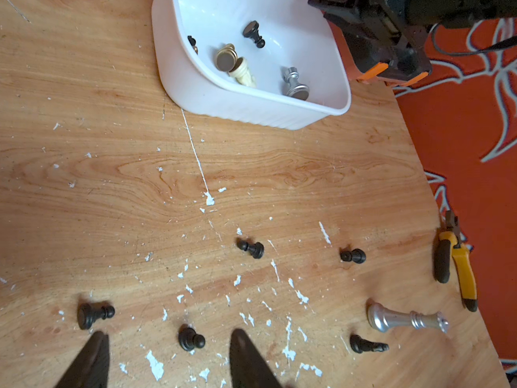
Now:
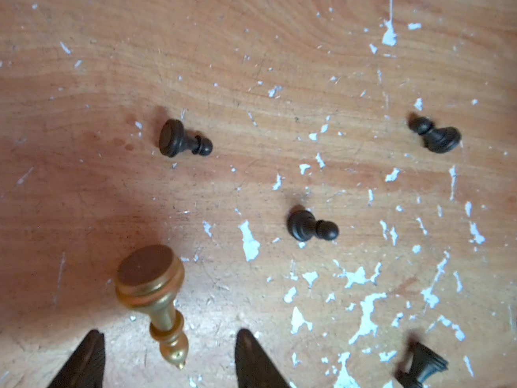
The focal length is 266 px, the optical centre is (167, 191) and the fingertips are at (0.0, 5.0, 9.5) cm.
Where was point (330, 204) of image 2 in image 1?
[203, 315]
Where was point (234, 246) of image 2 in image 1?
[145, 373]
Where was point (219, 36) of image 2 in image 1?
[106, 236]
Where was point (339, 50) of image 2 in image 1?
[182, 218]
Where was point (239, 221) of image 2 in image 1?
[145, 352]
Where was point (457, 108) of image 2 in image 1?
[262, 225]
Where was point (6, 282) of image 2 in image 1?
out of view
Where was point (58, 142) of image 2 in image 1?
[3, 347]
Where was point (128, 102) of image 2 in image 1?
[52, 300]
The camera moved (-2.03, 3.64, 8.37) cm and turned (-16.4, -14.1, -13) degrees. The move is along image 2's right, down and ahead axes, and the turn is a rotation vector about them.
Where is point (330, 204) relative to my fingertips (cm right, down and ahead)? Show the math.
In image 1: (203, 315)
Lens distortion: small
Corrected for the turn = (203, 315) rotated by (16.4, 14.1, 13) degrees = (246, 247)
Parallax in x = 246 - 330 = -84 px
Pixels from centre = 246 - 167 = 79 px
Depth = (focal length * move right - pixels from centre * move ahead) / parallax = (266 * (-2.03) - 79 * 8.37) / (-84) = (-539.98 - 661.23) / (-84) = -1201.21 / (-84) = 14.3 cm
Right of the camera = (x - centre x) * depth / focal length = (330 - 167) * 14.3 / 266 = 8.8 cm
Down from the camera = (y - centre y) * depth / focal length = (204 - 191) * 14.3 / 266 = 0.7 cm
Offset = (right, down, depth) - fingertips = (8.8, 0.7, 14.3) - (0.0, 5.0, 9.5) = (8.8, -4.3, 4.8) cm
Between the fingers? no
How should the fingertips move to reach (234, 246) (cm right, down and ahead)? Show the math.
In image 1: (145, 373)
Lens distortion: small
Corrected for the turn = (145, 373) rotated by (16.4, 14.1, 13) degrees = (182, 276)
Parallax in x = 182 - 234 = -52 px
Pixels from centre = 182 - 167 = 15 px
Depth = (focal length * move right - pixels from centre * move ahead) / parallax = (266 * (-2.03) - 15 * 8.37) / (-52) = (-539.98 - 125.55) / (-52) = -665.53 / (-52) = 12.8 cm
Right of the camera = (x - centre x) * depth / focal length = (234 - 167) * 12.8 / 266 = 3.2 cm
Down from the camera = (y - centre y) * depth / focal length = (246 - 191) * 12.8 / 266 = 2.6 cm
Offset = (right, down, depth) - fingertips = (3.2, 2.6, 12.8) - (0.0, 5.0, 9.5) = (3.2, -2.4, 3.3) cm
Between the fingers? no
